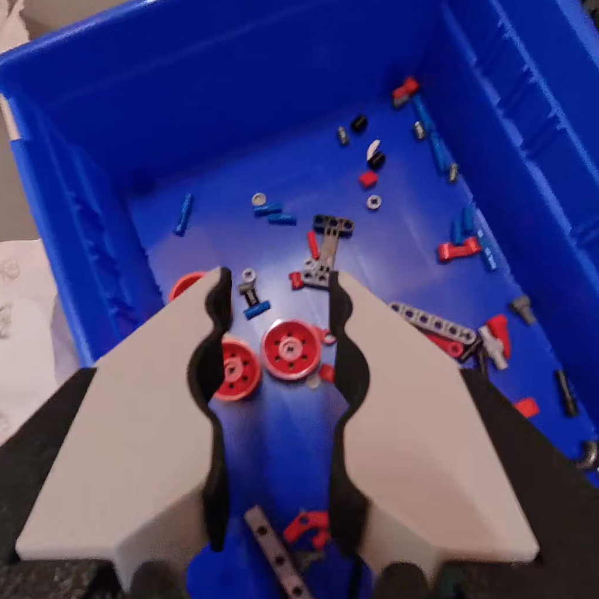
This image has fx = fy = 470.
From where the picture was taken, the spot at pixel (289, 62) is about 237 mm away.
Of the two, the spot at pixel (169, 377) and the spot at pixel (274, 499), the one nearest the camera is the spot at pixel (169, 377).
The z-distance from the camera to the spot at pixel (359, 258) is 266 mm.
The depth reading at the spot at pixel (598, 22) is 276 mm.
